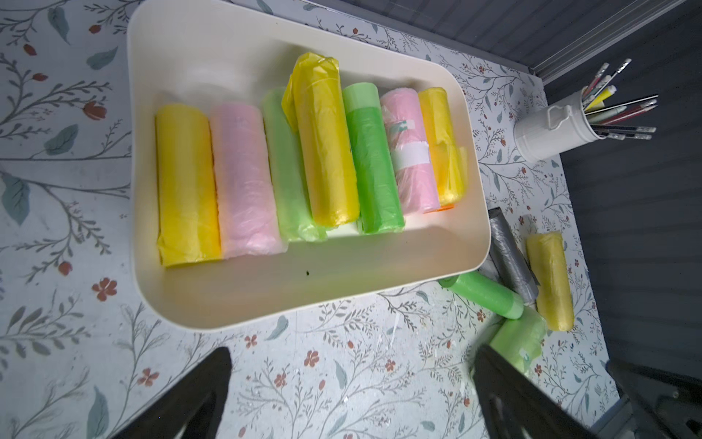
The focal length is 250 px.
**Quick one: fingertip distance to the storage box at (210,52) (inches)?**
About 11.6 in from the storage box at (210,52).

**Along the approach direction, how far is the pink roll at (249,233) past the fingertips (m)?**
0.124 m more.

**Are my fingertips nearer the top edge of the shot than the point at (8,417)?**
Yes.

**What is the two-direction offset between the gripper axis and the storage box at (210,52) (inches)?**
Move the gripper 5.6 in to the left and 4.6 in up.

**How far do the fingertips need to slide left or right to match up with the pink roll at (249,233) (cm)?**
8.8 cm to the left, more or less.

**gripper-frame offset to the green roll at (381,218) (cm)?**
In the end effector's own frame, reaching the green roll at (381,218) takes a move of 3.1 cm to the right, 2.1 cm down and 15.4 cm forward.

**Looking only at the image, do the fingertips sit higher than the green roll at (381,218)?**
No.

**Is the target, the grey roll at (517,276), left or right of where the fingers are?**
I'm going with right.

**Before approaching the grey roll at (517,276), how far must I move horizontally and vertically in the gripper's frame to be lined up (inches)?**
To line the gripper up with the grey roll at (517,276) in its own frame, it should move 10.5 in to the right and 6.5 in down.

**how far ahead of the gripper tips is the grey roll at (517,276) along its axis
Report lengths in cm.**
Roughly 24.7 cm.

